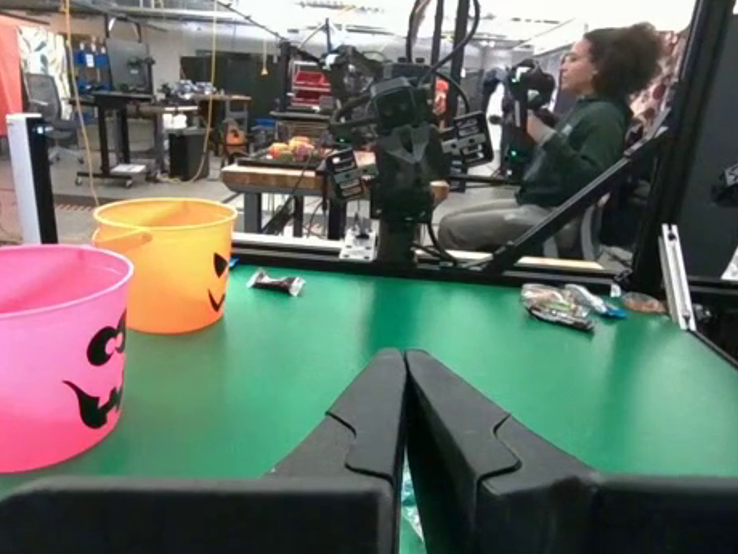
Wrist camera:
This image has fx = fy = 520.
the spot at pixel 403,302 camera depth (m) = 0.66
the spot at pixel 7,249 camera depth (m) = 0.39
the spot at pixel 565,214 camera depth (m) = 0.72
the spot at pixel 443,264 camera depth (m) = 0.77
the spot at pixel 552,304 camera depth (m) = 0.67
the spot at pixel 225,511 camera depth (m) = 0.04
